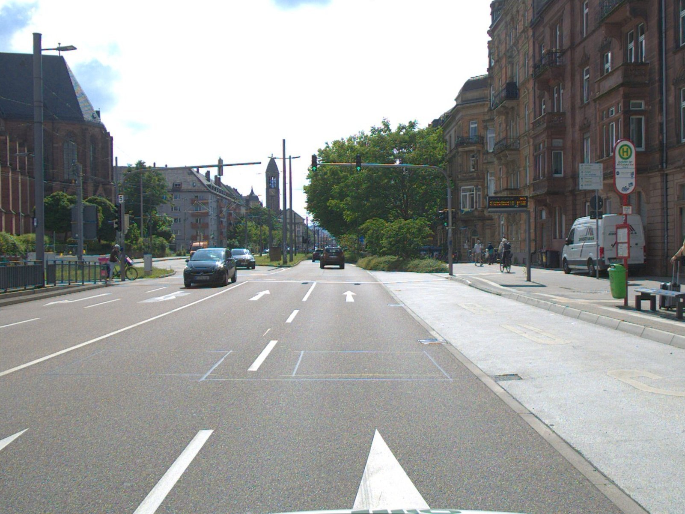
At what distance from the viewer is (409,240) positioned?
45672 mm

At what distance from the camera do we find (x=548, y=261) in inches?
1635

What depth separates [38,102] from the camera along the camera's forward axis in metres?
25.3

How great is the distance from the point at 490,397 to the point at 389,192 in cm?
6697

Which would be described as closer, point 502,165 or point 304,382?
point 304,382

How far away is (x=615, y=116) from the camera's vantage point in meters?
30.0

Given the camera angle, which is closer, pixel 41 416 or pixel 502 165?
pixel 41 416

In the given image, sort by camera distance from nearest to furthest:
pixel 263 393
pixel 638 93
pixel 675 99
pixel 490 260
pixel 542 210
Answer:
pixel 263 393, pixel 675 99, pixel 638 93, pixel 542 210, pixel 490 260

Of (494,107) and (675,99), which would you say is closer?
(675,99)

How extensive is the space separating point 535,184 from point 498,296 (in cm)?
2349

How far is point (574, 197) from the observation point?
39.0 meters

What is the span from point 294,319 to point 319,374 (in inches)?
273

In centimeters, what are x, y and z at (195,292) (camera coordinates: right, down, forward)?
(-519, 120, 2471)

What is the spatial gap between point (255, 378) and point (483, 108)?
2689 inches

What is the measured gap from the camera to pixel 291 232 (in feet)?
219

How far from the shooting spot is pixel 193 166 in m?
35.2

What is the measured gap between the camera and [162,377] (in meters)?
8.42

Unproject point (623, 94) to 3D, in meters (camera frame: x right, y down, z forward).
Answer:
(12.00, -6.62, 29.07)

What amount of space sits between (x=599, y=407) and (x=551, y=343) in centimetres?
422

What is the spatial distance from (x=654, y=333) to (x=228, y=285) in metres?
20.0

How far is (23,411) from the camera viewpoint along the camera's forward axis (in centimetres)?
664

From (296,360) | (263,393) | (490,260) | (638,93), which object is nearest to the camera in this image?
(263,393)

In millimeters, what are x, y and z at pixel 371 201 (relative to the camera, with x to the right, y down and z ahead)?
(3139, -5658, 73517)
